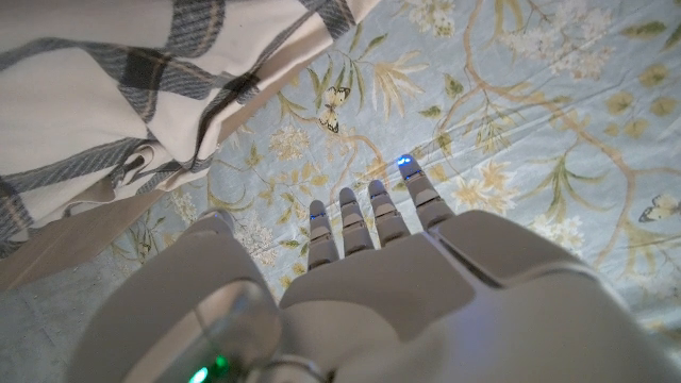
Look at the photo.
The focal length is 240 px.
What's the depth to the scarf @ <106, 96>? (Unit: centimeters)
Depth: 24.0 cm.
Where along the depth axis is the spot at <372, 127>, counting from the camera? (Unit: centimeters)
Maybe 46.6 cm.
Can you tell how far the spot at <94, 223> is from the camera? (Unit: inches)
I'd estimate 20.7 in.
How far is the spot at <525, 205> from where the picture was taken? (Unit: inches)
The depth is 16.7 in.
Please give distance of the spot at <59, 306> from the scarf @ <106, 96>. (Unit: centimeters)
Close to 72.7 cm.
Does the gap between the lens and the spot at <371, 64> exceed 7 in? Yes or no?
yes
